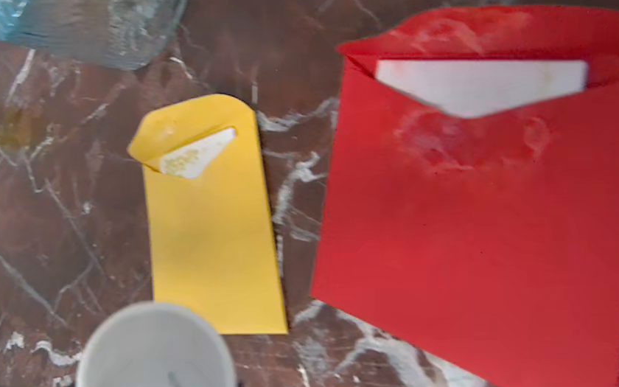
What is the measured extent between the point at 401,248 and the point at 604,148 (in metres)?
0.076

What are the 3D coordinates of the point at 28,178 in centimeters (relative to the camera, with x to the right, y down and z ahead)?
(-29.8, -1.1, 48.0)

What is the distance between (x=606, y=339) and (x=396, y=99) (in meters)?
0.100

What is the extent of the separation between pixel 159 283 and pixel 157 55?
15.3 centimetres

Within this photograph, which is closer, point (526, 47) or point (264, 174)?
point (526, 47)

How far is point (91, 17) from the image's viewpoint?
287 mm

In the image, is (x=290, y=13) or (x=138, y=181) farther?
(x=138, y=181)

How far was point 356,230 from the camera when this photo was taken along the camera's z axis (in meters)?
0.247

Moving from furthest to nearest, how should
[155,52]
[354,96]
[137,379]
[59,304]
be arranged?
[59,304]
[155,52]
[354,96]
[137,379]

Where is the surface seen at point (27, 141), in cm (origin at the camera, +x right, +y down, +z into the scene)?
(-30.5, -4.9, 48.6)

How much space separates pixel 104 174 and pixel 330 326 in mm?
226

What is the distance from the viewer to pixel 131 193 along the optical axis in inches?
14.21

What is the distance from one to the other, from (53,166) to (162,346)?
17.14 inches

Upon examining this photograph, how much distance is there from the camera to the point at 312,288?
0.261m

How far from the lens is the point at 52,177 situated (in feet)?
1.460

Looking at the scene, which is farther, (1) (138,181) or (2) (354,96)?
(1) (138,181)

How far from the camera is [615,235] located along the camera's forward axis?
0.195m

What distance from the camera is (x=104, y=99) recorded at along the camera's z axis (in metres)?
0.391

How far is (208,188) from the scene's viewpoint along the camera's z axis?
0.997 ft

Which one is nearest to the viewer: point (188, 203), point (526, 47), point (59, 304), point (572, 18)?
point (572, 18)

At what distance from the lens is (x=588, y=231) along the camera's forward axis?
0.653ft

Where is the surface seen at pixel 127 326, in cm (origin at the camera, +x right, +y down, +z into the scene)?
(-2.8, 1.9, 7.4)

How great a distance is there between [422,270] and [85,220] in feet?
0.939
